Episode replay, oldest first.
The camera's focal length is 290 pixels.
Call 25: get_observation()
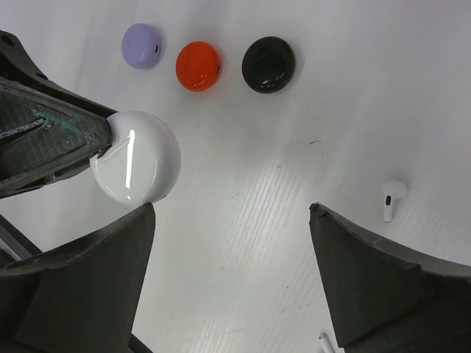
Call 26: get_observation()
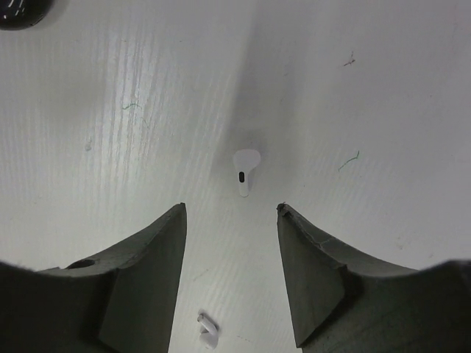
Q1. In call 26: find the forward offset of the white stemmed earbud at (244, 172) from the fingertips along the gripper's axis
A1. 3.3 cm

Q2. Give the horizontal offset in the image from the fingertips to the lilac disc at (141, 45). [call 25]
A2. left by 10.0 cm

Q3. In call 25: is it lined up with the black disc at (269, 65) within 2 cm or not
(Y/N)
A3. N

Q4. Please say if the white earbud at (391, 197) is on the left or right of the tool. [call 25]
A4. right

